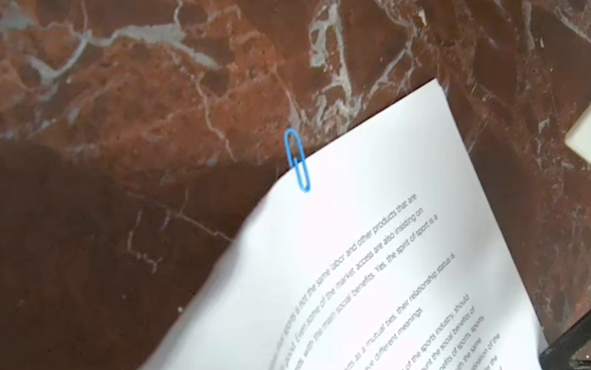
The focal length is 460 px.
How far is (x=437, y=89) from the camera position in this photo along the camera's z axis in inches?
8.49

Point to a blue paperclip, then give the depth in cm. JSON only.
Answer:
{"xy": [298, 159], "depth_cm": 17.0}

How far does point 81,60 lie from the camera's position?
0.468ft

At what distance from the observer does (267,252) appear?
6.04 inches

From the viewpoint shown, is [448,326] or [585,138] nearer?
[585,138]

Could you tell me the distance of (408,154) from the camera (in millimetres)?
196

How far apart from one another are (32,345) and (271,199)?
7.9 centimetres

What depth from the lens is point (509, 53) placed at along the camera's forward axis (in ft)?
0.84

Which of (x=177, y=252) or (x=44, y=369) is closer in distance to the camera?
(x=44, y=369)

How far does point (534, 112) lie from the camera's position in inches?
10.15

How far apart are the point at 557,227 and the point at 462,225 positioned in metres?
0.09

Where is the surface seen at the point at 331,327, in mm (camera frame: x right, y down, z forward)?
(13, 48, 159)

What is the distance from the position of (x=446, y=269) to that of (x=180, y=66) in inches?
5.04

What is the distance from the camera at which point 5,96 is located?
13.1 centimetres

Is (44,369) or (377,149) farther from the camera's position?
(377,149)

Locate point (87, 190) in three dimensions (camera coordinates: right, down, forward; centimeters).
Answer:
(-5.6, 0.3, 13.4)

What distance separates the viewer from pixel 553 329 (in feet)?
0.74

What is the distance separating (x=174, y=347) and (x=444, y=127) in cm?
14.8
